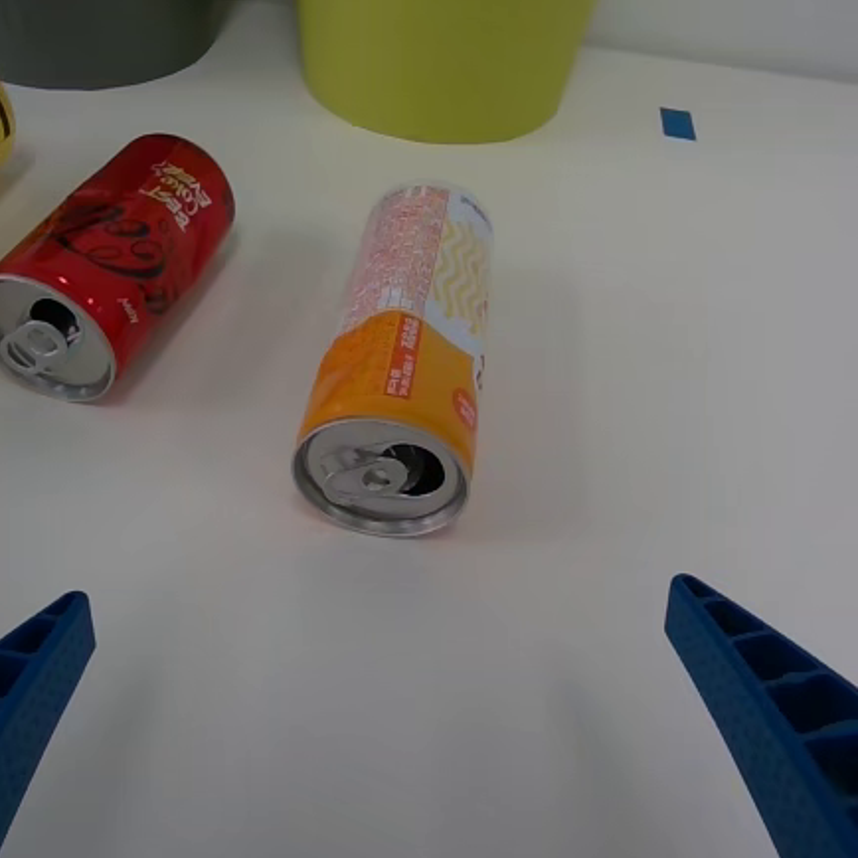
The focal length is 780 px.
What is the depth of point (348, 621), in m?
0.222
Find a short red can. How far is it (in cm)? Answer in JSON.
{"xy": [72, 307], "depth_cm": 24.1}
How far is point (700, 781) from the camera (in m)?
0.199
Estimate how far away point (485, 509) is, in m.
0.255
